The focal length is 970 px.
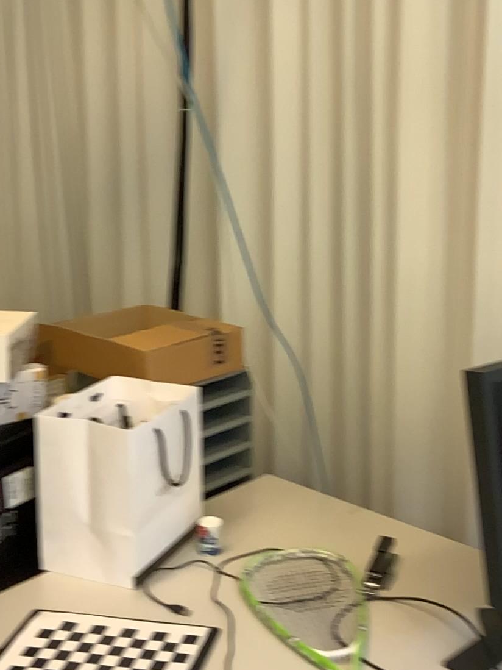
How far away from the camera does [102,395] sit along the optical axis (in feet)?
6.31

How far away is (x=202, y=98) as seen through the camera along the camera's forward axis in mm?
2434

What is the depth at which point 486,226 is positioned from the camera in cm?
200

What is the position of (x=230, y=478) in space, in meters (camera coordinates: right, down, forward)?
(-0.05, 0.32, 2.21)

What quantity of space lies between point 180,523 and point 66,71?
151 cm

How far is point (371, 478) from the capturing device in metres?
2.36

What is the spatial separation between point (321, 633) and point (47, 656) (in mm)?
433

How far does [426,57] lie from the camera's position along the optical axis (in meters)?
2.01

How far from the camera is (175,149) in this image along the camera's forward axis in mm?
2573

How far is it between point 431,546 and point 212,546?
43 cm

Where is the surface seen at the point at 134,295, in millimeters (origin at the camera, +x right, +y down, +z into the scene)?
(-328, -113, 2773)

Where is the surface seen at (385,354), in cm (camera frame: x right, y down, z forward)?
(31, 5, 224)

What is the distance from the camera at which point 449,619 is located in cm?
164

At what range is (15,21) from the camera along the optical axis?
2922 millimetres

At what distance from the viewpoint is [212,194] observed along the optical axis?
2436 millimetres
